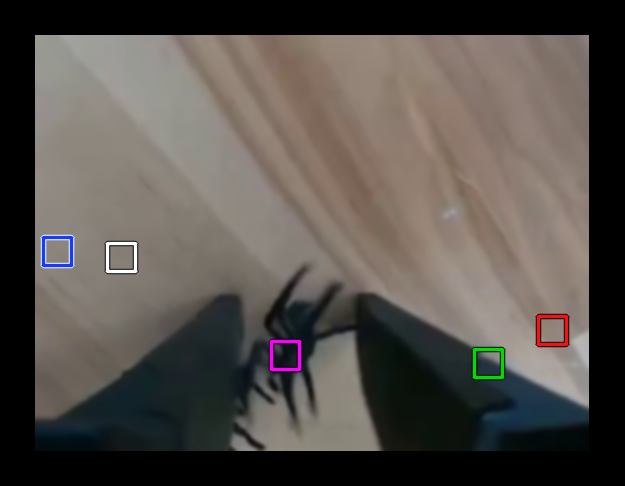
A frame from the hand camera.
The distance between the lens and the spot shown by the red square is 12 centimetres.
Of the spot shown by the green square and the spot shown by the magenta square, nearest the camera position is the spot shown by the green square.
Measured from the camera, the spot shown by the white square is 9 centimetres away.
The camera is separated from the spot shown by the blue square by 9 centimetres.
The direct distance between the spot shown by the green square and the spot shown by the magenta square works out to 5 centimetres.
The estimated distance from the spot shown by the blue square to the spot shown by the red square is 11 centimetres.
